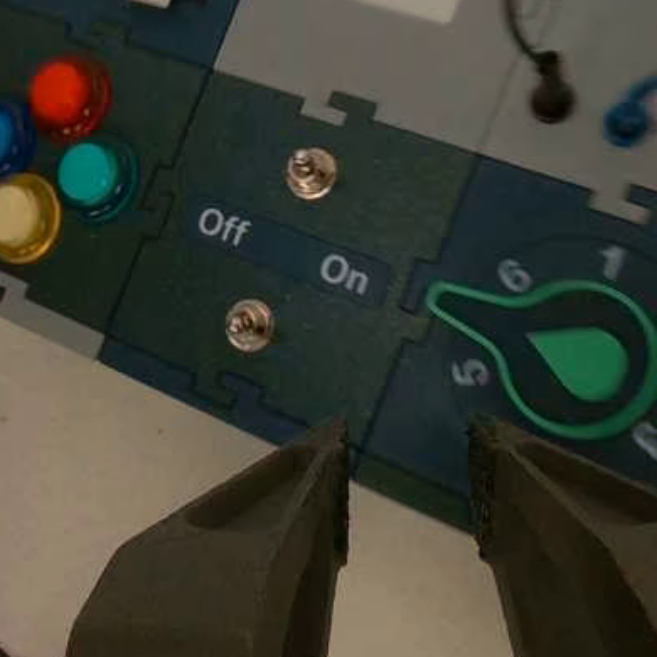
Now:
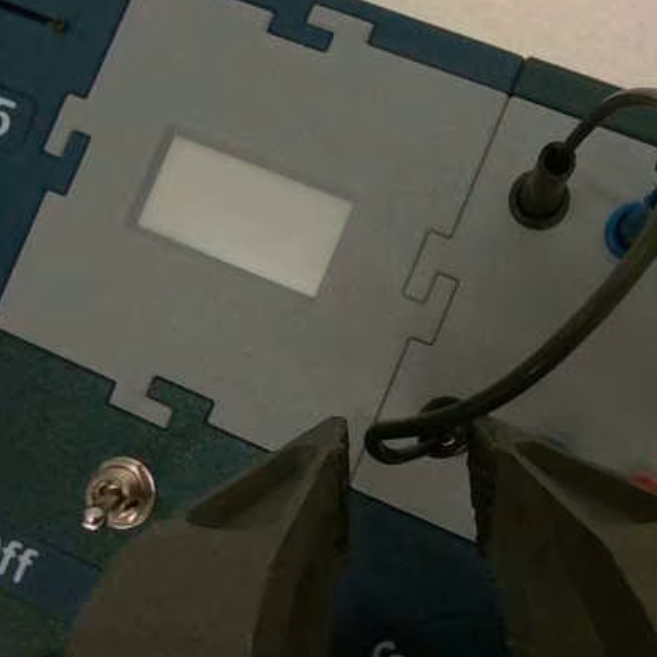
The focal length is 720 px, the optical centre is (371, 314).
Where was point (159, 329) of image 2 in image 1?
[335, 58]
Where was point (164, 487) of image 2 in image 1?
[342, 167]
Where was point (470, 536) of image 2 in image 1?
[572, 179]
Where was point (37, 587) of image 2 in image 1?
[250, 247]
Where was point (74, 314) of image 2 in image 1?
[273, 55]
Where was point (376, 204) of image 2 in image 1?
out of view
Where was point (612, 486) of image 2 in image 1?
on the gripper
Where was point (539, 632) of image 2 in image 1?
on the gripper
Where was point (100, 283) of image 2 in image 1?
[291, 32]
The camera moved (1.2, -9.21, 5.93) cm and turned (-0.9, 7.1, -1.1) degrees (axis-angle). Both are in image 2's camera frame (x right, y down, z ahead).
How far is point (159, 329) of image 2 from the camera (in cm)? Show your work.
Same point in image 1: (335, 58)
Lens distortion: small
Without the rotation = (335, 58) rotated by (0.9, -7.1, 1.1) degrees = (249, 40)
Parallax in y = 40 − 329 = -289 px
Pixels from centre = 40 − 314 = -274 px
Depth = (focal length × move down − pixels from centre × move ahead) ÷ parallax = (720 × (-9.21) − (-274) × 5.93) ÷ (-289) = (-6631.2 − (-1624.82)) ÷ (-289) = -5006.38 ÷ (-289) = 17.3 cm
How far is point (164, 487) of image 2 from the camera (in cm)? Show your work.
Same point in image 1: (342, 167)
Lens distortion: small
Without the rotation = (342, 167) rotated by (0.9, -7.1, 1.1) degrees = (254, 152)
Parallax in y = 152 − 487 = -335 px
Pixels from centre = 152 − 314 = -162 px
Depth = (focal length × move down − pixels from centre × move ahead) ÷ parallax = (720 × (-9.21) − (-162) × 5.93) ÷ (-335) = (-6631.2 − (-960.66)) ÷ (-335) = -5670.54 ÷ (-335) = 16.9 cm
